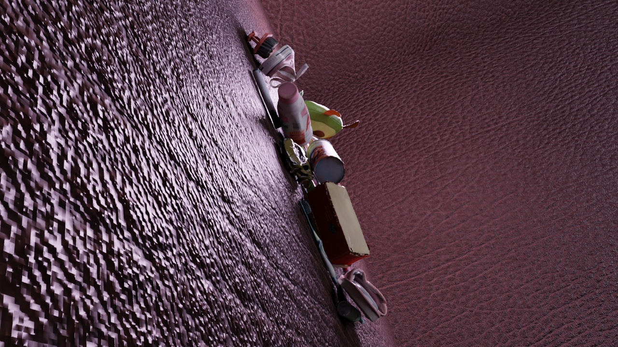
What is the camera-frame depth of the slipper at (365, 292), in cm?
88.2
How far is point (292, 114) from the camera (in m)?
0.91
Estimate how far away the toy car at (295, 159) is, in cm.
90.6
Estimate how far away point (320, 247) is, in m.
0.83
